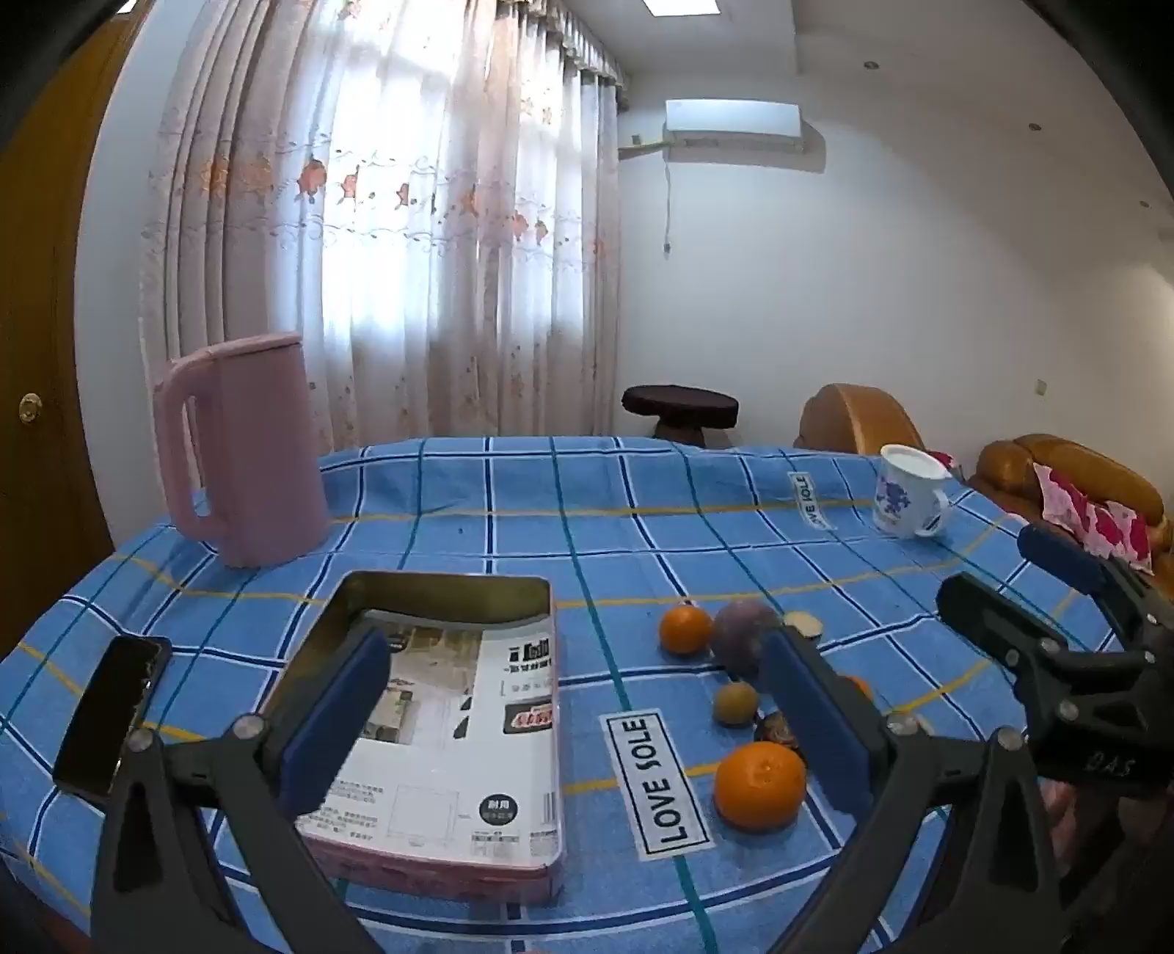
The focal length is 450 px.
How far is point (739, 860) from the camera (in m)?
0.149
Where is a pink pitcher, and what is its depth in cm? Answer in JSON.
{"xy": [246, 389], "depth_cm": 30.7}
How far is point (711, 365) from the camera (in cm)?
245.1
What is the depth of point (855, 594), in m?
0.347
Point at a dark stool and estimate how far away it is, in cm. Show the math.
Pixel: (682, 409)
Endpoints: (622, 404), (735, 423)
Size in pixels = √((735 - 622)² + (423 - 404)²) = 115 px
Real size ≈ 57.6 cm
Depth = focal length × real size / size in pixels = 450 × 57.6 / 115 = 225.4 cm
